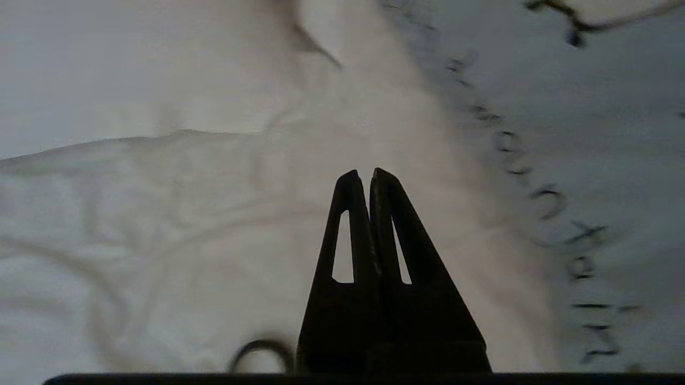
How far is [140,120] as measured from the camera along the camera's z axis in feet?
1.311

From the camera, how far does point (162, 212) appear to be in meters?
0.389

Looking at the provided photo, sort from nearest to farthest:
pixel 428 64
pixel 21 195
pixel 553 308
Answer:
pixel 553 308
pixel 428 64
pixel 21 195

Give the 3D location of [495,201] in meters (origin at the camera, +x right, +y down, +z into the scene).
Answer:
(0.100, 0.004, 0.227)

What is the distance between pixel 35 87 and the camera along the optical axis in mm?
375

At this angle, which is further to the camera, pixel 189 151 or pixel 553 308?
pixel 189 151

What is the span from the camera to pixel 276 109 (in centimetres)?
41.8

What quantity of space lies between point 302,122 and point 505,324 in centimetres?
31.5

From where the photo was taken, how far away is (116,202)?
15.90 inches

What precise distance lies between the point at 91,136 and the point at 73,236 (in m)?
0.116

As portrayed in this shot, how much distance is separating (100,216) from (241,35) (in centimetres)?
26.5

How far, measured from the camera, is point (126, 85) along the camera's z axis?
383mm

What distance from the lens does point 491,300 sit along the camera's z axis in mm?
215

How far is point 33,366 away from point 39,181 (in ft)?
0.759

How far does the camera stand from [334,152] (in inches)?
15.76

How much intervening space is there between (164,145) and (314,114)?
188mm

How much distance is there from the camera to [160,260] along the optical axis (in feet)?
1.172

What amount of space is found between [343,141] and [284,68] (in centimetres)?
11.9

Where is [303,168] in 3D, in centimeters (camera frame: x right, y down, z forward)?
(-4.5, -3.0, 39.6)

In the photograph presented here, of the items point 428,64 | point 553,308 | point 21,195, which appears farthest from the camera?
point 21,195

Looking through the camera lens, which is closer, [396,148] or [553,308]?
[553,308]

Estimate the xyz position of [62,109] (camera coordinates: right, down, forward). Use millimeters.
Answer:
(-312, -96, 384)

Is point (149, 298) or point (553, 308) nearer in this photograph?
point (553, 308)
